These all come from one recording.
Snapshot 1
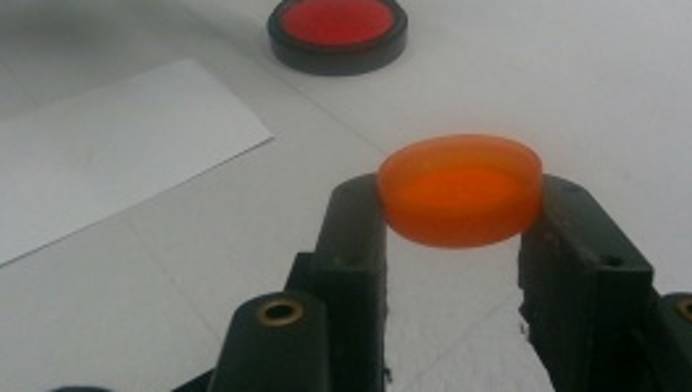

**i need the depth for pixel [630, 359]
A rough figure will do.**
7 cm

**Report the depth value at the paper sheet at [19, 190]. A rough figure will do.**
22 cm

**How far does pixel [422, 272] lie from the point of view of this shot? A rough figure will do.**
18 cm

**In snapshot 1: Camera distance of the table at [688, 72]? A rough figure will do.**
26 cm

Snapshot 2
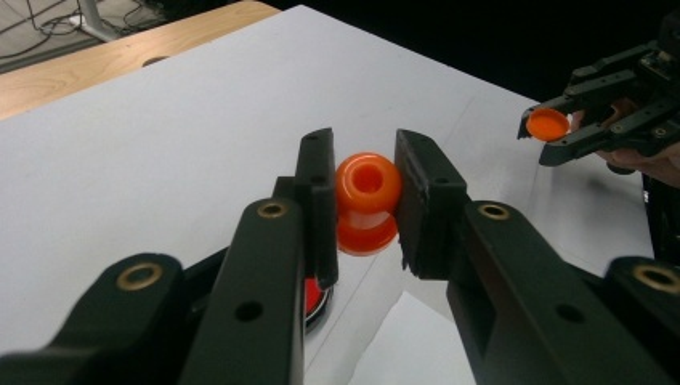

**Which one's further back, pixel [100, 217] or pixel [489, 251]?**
pixel [100, 217]

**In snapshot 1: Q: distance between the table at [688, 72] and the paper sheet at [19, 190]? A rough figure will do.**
29 cm

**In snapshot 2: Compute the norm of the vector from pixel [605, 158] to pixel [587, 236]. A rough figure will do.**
7 cm

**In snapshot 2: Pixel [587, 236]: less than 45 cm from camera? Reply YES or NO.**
YES

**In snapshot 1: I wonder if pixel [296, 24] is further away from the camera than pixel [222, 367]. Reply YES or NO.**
YES

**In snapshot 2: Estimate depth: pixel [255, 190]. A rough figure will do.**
26 cm

